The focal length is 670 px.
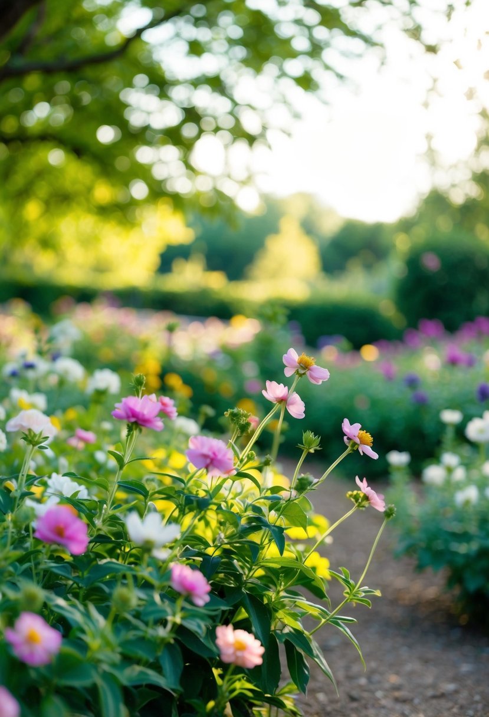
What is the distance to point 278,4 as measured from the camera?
4477 millimetres

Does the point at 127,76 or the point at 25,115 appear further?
the point at 25,115

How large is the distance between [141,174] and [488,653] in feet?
17.3

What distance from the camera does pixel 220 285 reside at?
770 inches

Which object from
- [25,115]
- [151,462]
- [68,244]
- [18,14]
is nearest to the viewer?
[151,462]

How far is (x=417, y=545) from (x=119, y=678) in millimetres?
2267

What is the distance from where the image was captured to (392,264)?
46.7 feet

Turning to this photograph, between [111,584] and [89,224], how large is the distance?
8238mm

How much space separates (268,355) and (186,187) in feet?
6.37

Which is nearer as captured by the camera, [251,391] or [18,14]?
[18,14]

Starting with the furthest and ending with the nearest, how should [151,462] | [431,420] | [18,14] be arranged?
1. [431,420]
2. [18,14]
3. [151,462]

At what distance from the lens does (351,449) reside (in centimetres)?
166

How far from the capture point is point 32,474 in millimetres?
1979

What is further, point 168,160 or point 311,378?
point 168,160

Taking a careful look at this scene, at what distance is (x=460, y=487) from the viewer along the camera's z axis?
10.7 ft

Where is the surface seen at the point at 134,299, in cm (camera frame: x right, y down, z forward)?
(-315, -168, 1922)

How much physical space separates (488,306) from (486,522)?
10479mm

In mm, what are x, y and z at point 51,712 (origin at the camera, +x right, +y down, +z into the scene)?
(-291, 535, 1018)

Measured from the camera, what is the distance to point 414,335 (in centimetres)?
836

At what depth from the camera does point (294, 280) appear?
1257 inches

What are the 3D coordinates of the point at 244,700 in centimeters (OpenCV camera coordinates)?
(0, 97, 190)

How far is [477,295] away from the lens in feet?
42.0

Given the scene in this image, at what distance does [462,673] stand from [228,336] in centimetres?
580
